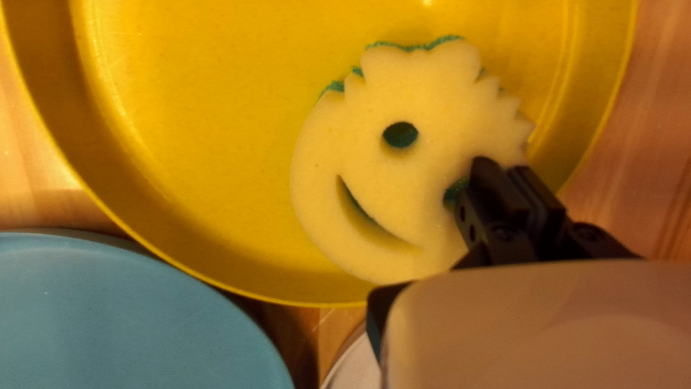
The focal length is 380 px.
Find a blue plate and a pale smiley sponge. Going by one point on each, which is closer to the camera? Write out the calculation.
Blue plate: pixel (113, 323), depth ≈ 21.3 cm
Pale smiley sponge: pixel (418, 113), depth ≈ 14.4 cm
Depths: 14.4 < 21.3
Closer: pale smiley sponge
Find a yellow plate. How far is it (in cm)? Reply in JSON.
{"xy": [176, 84], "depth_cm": 17.0}
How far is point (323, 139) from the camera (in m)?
0.152
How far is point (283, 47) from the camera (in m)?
0.170
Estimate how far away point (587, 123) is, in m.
0.183
